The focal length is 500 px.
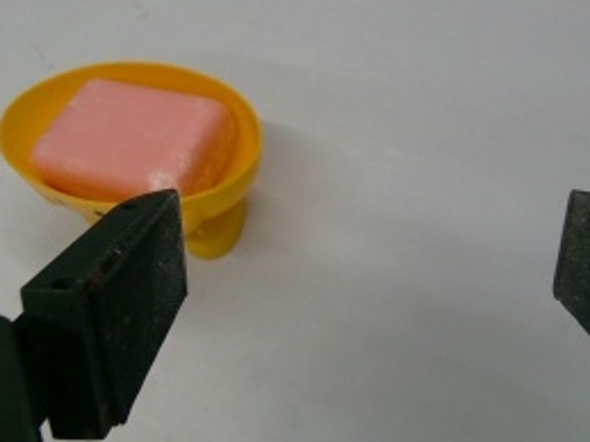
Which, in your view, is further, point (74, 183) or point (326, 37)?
point (326, 37)

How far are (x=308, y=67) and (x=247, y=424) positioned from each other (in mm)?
198

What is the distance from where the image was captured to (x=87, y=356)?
0.227 feet

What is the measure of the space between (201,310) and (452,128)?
152 millimetres

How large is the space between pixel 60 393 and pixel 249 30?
28.9 centimetres

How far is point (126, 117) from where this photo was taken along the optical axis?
0.702 feet

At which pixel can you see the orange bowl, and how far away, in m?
[224,149], 0.214 m

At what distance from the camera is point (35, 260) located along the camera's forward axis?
0.831 ft

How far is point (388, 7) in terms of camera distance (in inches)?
12.13

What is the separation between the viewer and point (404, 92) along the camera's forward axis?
26.8cm

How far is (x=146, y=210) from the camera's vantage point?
91 mm

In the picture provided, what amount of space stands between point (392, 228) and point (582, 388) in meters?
0.097

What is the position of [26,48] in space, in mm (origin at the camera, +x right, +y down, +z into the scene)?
(-187, -121, 353)

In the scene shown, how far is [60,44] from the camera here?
1.145 feet

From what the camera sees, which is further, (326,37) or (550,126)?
(326,37)

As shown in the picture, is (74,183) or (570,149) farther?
(570,149)

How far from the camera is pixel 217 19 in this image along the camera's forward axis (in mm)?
332

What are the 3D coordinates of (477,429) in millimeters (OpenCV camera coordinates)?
(66, 75, 177)
